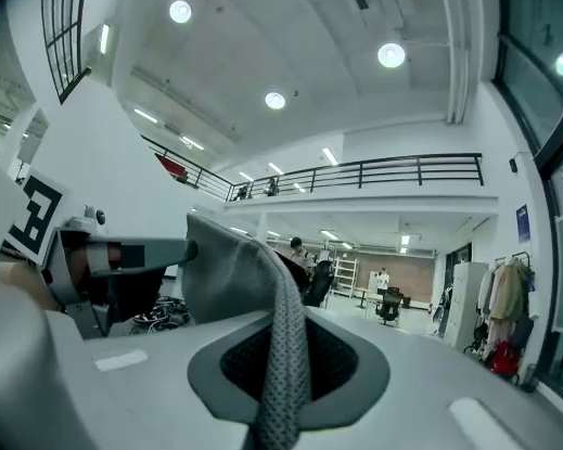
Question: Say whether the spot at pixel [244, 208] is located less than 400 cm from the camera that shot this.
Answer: No.

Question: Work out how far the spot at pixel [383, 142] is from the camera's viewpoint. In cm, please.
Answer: The spot at pixel [383, 142] sits about 317.4 cm away.

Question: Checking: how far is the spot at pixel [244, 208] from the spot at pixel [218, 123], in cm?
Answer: About 385.1 cm.

